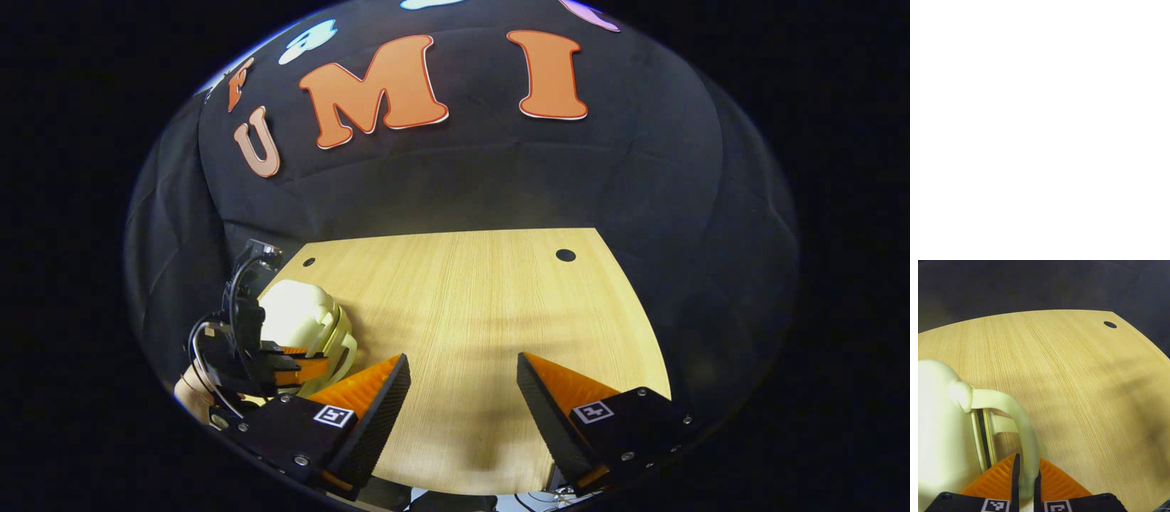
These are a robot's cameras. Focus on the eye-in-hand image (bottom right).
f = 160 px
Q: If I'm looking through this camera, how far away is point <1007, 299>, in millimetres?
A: Approximately 436 millimetres.
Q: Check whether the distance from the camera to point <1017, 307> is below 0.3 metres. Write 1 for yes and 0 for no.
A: 0
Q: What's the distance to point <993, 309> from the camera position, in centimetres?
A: It's 45.0 centimetres away.
